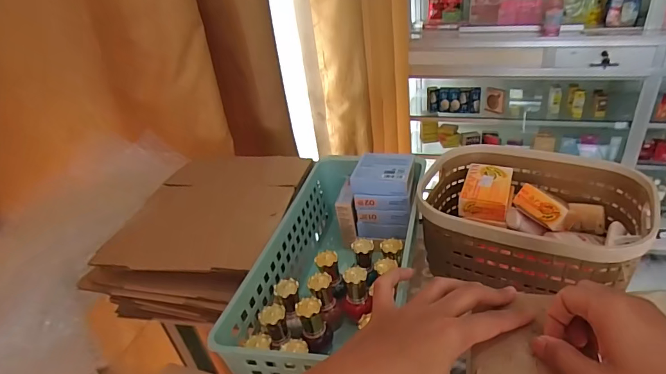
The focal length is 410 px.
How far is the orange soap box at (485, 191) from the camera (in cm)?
46.6
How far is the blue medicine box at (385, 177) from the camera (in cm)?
47.1
